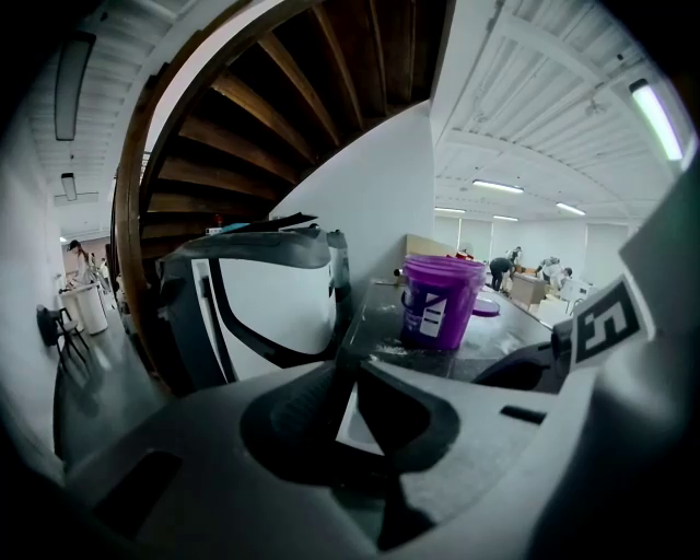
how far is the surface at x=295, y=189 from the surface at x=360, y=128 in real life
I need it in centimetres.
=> about 85.4 centimetres
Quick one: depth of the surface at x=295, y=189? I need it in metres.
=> about 1.519 metres
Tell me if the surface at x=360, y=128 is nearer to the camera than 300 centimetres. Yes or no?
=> yes
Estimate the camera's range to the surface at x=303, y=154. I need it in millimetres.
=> about 1147 millimetres
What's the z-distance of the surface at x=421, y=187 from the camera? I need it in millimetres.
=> about 1358 millimetres
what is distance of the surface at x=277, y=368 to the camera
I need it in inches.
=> about 17.5 inches
